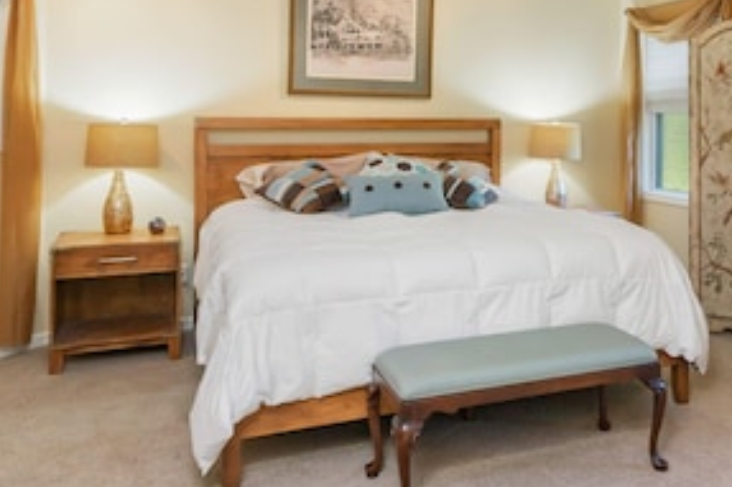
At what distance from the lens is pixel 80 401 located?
391 centimetres

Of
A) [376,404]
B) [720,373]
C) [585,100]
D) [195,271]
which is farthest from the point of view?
[585,100]

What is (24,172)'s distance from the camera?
4.43 meters

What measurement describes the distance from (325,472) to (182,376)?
143 cm

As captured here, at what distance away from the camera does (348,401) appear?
2.98 metres

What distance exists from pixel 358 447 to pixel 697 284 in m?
2.53

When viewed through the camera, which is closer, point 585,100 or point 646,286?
point 646,286

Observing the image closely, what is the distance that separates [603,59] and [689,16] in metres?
1.08

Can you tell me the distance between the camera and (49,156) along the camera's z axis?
4.68 meters

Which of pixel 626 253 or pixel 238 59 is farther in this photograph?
pixel 238 59

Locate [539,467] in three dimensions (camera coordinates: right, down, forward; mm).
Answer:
(693, 857, 2910)

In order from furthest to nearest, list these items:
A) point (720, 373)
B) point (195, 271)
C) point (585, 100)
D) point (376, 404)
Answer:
point (585, 100)
point (195, 271)
point (720, 373)
point (376, 404)

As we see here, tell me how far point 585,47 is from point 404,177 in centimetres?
234

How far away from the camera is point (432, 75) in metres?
5.19

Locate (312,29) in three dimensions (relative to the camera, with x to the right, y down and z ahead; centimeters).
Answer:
(-35, -147, 492)

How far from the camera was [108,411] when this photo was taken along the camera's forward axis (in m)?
3.76

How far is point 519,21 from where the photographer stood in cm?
528

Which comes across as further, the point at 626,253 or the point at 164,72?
the point at 164,72

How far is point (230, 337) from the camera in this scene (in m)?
2.81

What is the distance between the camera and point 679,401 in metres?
3.33

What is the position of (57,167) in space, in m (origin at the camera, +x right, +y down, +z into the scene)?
(-1.77, -0.50, 4.70)

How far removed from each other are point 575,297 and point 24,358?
3132 millimetres

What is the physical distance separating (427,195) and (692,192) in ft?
5.76
